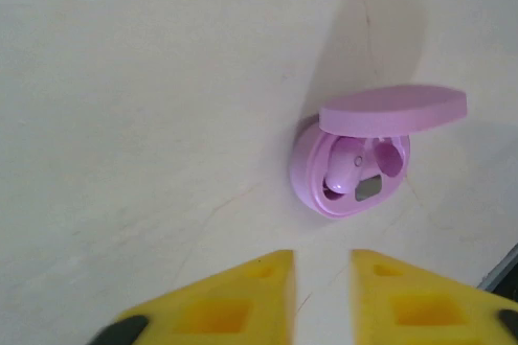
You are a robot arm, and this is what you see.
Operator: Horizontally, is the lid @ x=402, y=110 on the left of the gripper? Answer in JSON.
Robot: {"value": false}
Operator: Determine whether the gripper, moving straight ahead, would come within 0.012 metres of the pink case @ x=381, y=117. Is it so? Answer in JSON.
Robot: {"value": false}
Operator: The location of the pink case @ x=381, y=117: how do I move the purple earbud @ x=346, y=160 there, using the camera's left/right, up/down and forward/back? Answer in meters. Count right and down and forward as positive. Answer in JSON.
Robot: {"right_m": 0.008, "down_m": -0.016, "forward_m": -0.027}
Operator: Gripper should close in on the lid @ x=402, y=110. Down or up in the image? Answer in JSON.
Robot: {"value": "up"}
